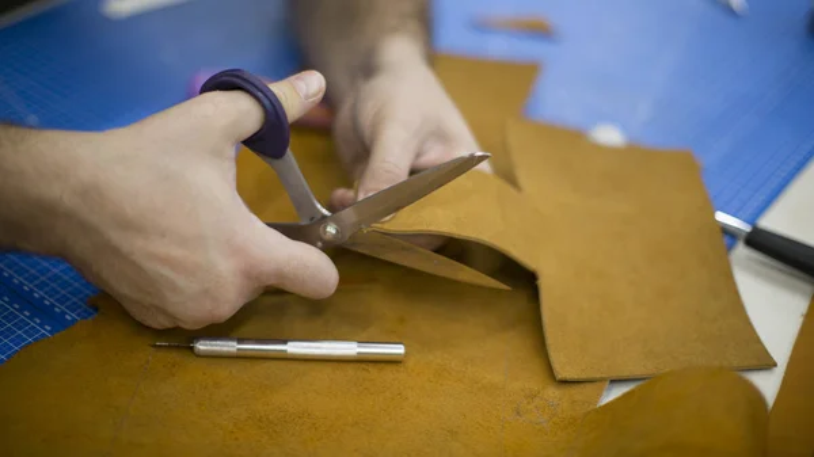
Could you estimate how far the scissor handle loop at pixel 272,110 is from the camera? Looks like 0.503 m.
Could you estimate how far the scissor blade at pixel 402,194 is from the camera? Looks like 0.522 m.
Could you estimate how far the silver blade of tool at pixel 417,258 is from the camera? Looks like 0.543 m.
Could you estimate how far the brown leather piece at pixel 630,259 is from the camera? Looks like 0.585 m.
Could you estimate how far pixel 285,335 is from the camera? Looks like 0.545 m.
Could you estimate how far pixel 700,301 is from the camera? Looks like 0.568 m.
